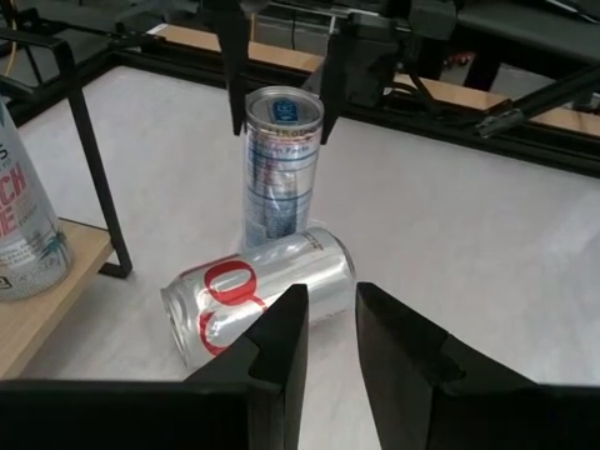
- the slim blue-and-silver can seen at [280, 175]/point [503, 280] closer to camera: the slim blue-and-silver can seen at [280, 175]
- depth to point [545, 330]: 32 cm
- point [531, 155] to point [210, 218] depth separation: 12 cm
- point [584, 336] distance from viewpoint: 32 cm
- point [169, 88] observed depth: 55 cm
